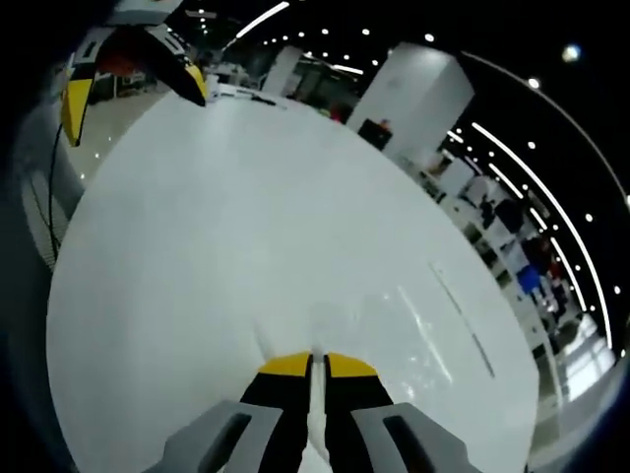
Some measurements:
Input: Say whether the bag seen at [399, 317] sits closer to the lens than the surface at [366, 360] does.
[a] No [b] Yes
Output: [a] No
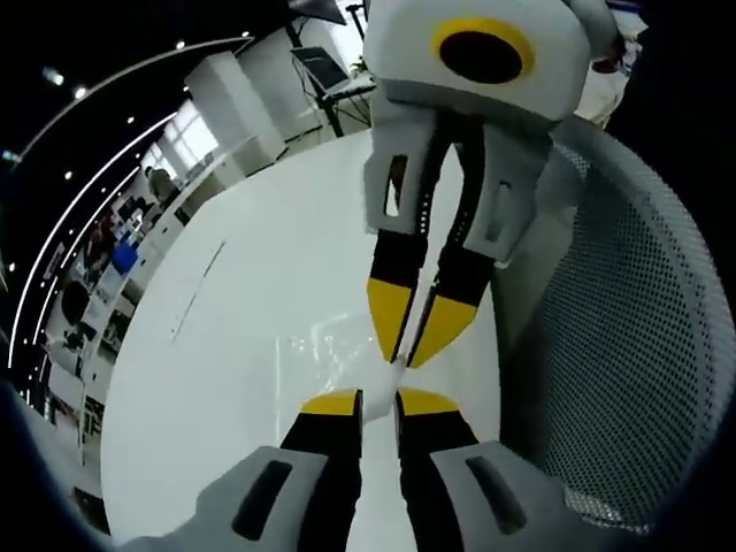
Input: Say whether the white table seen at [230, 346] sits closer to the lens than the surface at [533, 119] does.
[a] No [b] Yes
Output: [a] No
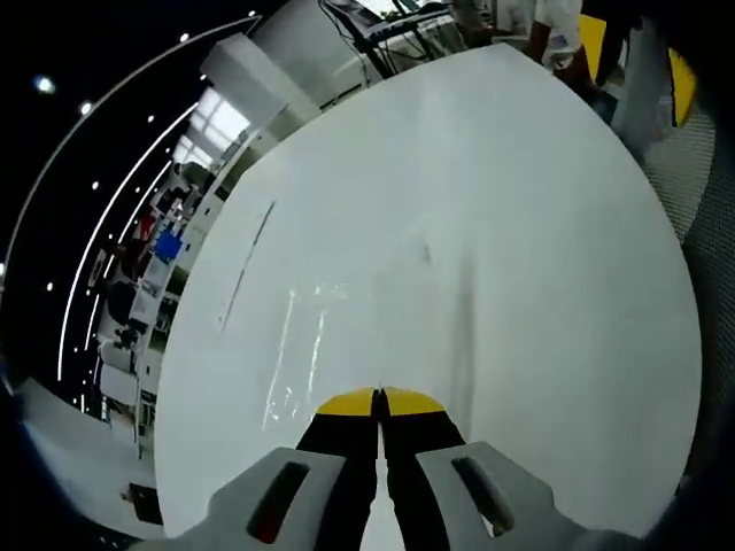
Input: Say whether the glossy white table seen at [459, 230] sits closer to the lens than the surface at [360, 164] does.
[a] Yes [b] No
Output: [a] Yes
